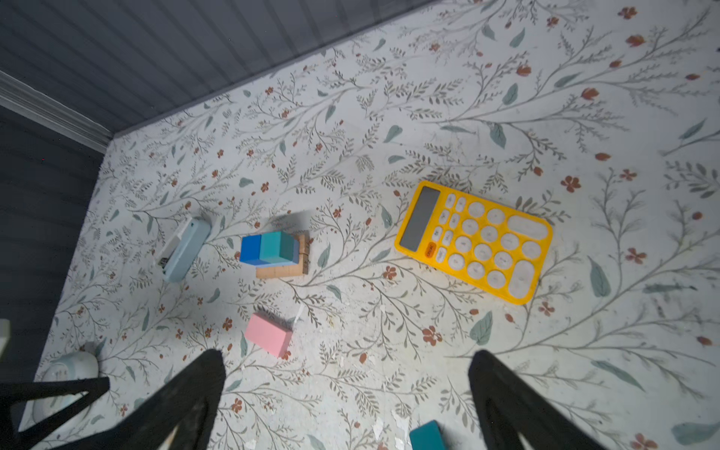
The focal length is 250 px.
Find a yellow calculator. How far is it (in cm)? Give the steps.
Location: (478, 239)
Edges: (460, 279), (488, 200)
Size in pixels = √((488 − 460)² + (279 − 200)²) = 84 px
Actual size ≈ 8.6 cm
Distance = focal length × actual size ÷ size in pixels = 250 × 8.6 ÷ 84 = 25.6 cm
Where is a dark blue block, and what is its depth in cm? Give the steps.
Location: (251, 241)
Edges: (249, 236), (254, 265)
Size in pixels = √((254 − 249)² + (265 − 236)²) = 29 px
Actual size ≈ 3.5 cm
Distance = focal length × actual size ÷ size in pixels = 250 × 3.5 ÷ 29 = 30.2 cm
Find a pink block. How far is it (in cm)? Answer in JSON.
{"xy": [266, 335], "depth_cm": 31.9}
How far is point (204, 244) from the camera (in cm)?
42.4
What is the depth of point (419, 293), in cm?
28.3
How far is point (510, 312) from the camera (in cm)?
24.8
